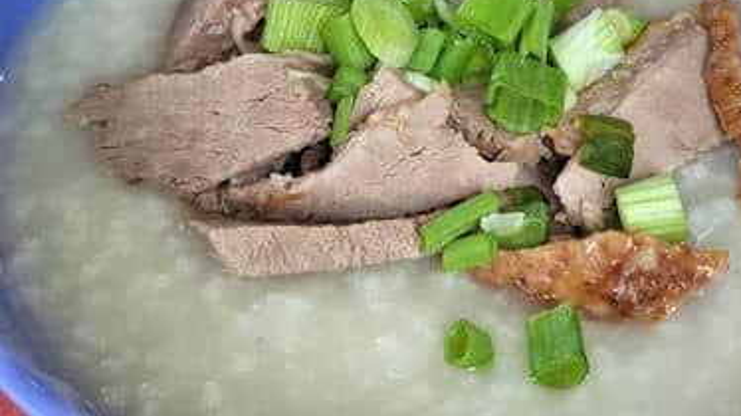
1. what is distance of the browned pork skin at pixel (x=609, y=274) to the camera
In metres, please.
0.340 metres.
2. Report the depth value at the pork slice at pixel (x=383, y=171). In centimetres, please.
34.7 centimetres.
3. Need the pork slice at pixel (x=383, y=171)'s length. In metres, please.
0.055 metres.
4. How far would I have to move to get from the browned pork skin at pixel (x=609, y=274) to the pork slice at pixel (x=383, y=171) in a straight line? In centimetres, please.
4.2 centimetres.
